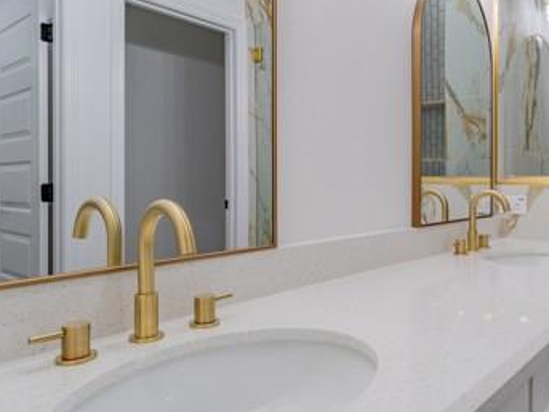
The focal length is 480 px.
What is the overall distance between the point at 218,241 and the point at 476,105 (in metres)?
1.23

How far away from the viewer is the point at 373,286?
3.50ft

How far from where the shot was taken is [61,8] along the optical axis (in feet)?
2.49

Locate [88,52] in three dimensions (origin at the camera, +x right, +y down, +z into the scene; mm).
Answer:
(-279, -239, 785)

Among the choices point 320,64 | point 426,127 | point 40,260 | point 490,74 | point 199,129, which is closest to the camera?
point 40,260

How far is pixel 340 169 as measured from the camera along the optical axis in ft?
3.88

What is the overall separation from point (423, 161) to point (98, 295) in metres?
1.00

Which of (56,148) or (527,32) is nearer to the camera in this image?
(56,148)

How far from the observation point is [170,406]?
2.35ft

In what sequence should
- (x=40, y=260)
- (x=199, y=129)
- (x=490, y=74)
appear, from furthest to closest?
(x=490, y=74) > (x=199, y=129) > (x=40, y=260)

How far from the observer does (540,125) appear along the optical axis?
6.15 ft

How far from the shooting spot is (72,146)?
775 mm

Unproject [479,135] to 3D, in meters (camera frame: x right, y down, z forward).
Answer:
(0.79, -0.27, 1.71)

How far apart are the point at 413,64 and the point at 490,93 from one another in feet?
2.02

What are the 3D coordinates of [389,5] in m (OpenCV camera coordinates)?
(0.33, -0.58, 1.31)

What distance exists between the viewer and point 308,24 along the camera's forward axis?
1.09 meters

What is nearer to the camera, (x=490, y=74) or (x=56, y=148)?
(x=56, y=148)

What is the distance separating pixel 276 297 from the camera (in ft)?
3.30

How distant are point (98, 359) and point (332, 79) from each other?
78 centimetres

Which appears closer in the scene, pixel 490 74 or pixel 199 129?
pixel 199 129

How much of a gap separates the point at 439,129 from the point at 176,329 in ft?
3.49

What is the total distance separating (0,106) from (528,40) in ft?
6.46

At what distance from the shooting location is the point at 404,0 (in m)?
1.36
